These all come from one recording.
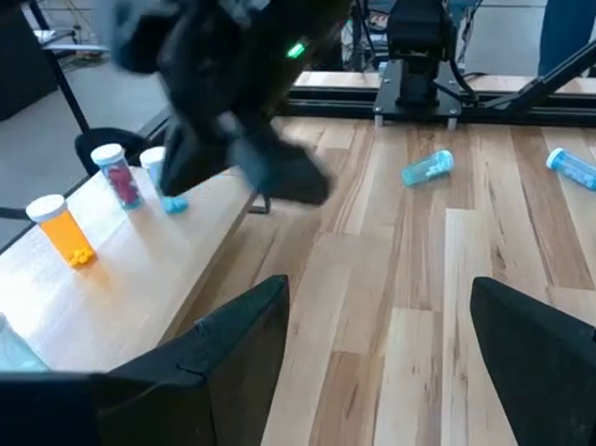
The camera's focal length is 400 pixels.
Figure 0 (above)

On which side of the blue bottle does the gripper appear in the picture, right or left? left
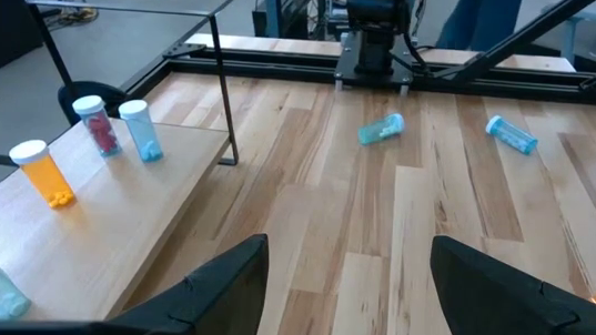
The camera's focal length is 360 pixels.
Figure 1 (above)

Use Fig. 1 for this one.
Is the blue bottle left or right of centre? right
